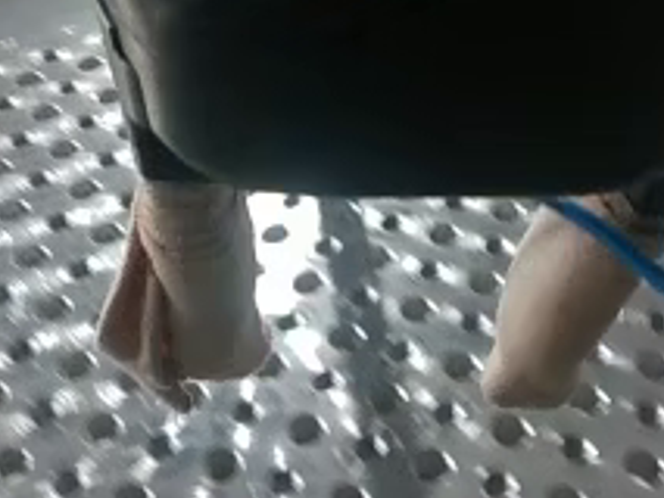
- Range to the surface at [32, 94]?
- Depth: 29.9 centimeters.
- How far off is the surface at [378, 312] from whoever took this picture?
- 23.2 centimeters or so.
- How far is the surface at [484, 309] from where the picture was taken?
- Roughly 23.2 centimeters from the viewpoint.
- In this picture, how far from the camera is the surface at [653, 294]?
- It's roughly 23.6 centimeters from the lens.
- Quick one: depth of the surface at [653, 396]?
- 21.3 centimeters from the camera.
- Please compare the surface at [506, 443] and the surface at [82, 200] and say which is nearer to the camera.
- The surface at [506, 443] is in front.
